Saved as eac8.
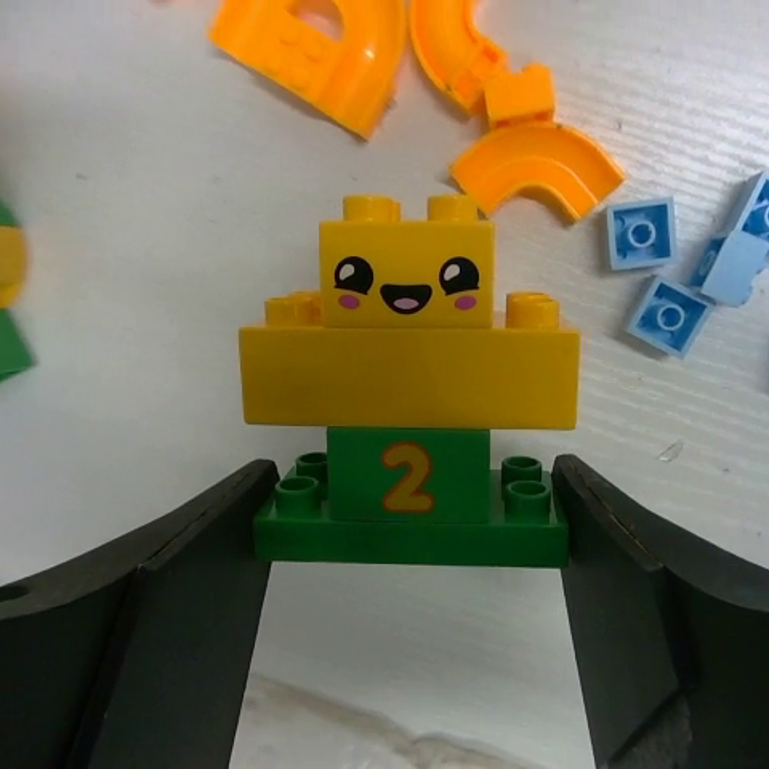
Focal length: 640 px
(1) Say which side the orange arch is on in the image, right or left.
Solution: right
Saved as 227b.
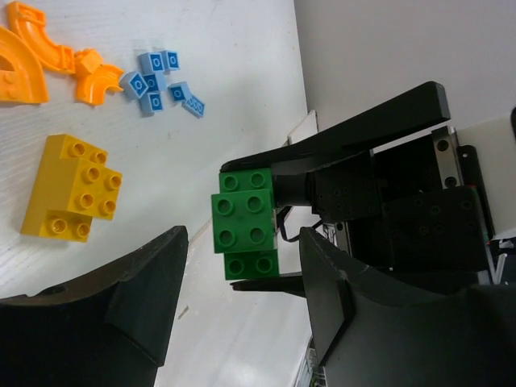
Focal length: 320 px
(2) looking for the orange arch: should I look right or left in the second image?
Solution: left
